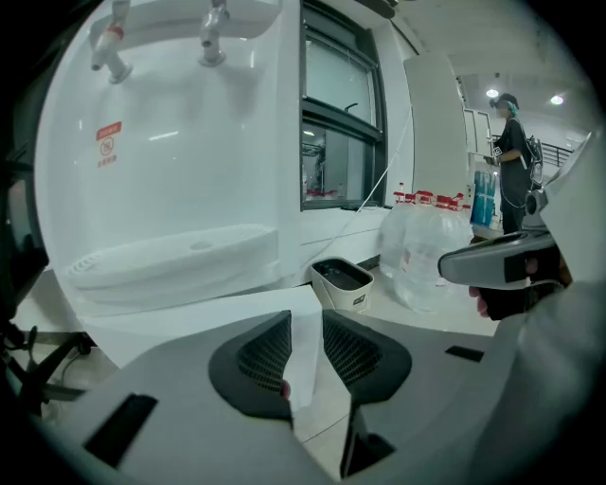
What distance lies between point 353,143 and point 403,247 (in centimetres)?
102.2

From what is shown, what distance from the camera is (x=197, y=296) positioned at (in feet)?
0.36

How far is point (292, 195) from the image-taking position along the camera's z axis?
13.3 cm

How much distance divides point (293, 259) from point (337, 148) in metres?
1.22

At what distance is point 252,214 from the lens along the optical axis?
138 millimetres

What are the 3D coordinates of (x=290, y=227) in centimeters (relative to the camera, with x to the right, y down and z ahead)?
(-1.3, -1.4, 14.2)

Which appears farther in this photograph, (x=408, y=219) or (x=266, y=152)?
(x=408, y=219)

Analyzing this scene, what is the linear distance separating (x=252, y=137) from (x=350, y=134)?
1.20 meters

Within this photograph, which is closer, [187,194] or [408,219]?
[187,194]

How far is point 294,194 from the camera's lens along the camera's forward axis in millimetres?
134

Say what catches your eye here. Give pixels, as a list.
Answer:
- person [516, 152]
- door [190, 328]

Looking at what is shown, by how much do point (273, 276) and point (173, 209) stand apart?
0.12 meters

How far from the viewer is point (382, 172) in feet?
3.69

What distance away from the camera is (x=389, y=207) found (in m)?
1.11

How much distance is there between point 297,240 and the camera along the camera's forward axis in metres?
0.15

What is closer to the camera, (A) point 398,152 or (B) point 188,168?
(B) point 188,168

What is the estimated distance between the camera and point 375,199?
4.043 ft

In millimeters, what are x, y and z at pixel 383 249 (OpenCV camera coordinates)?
(496, 50, 816)
